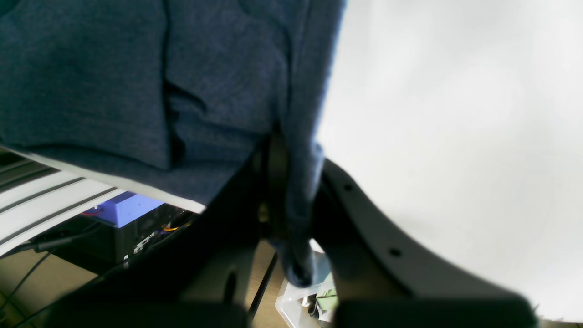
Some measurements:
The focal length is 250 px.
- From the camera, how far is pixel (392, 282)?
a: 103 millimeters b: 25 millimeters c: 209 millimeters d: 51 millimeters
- d
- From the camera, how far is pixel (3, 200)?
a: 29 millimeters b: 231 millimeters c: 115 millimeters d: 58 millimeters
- b
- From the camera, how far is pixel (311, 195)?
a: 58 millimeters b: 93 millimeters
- b
